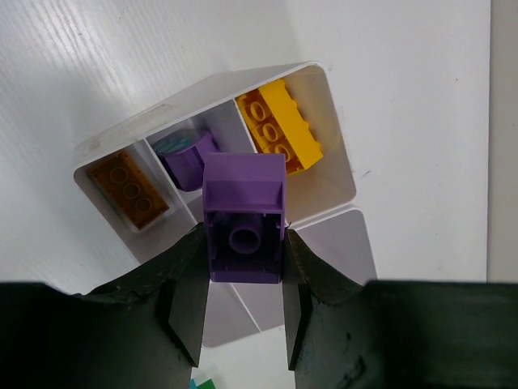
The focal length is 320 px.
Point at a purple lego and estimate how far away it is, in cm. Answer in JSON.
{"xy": [244, 184], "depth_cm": 11.9}
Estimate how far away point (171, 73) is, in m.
0.259
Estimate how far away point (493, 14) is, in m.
0.427
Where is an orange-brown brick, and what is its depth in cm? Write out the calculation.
Position in the image: (117, 174)
Edge pixels: (112, 202), (145, 176)
Size in pixels = √((145 - 112)² + (202 - 176)²) = 42 px
Actual size ≈ 3.3 cm
Distance = focal length · actual size / size in pixels = 320 · 3.3 / 42 = 25.1 cm
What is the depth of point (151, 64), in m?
0.250
